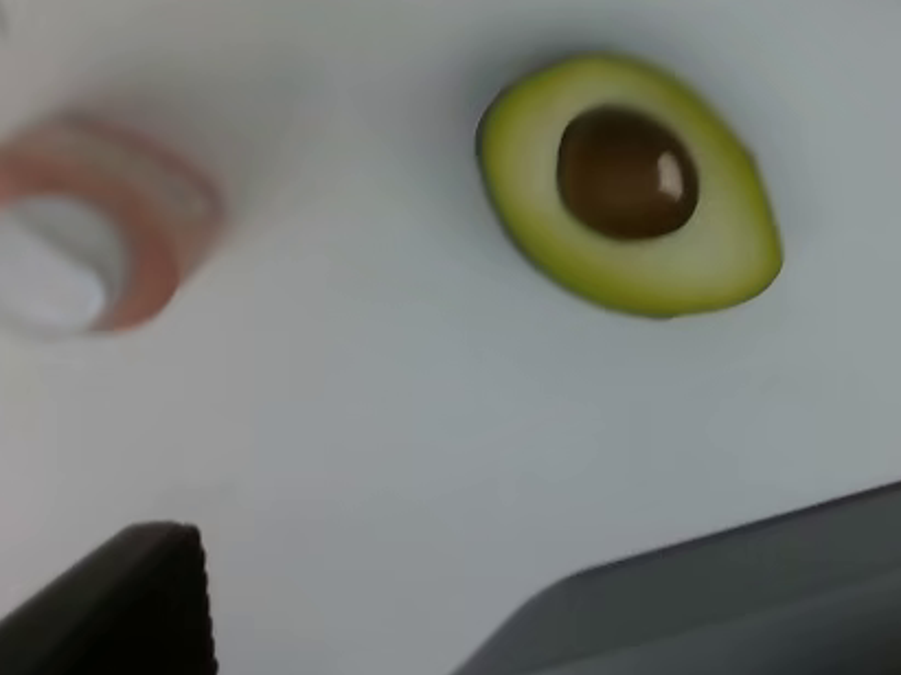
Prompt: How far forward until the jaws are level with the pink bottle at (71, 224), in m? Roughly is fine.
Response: 0.16 m forward.

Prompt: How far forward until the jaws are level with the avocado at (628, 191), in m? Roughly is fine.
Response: 0.20 m forward.

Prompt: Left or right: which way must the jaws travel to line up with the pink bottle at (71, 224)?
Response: Should be left.

